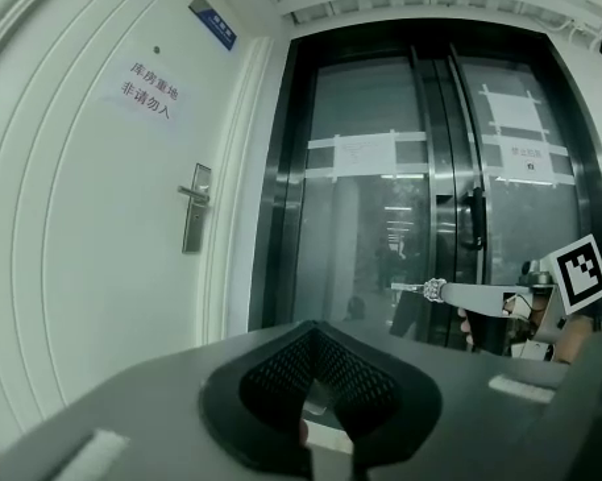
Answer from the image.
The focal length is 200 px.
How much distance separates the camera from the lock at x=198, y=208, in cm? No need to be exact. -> Somewhere near 69 cm.
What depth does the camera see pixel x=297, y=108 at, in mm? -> I'd estimate 1073 mm.
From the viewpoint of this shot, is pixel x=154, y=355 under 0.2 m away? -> no
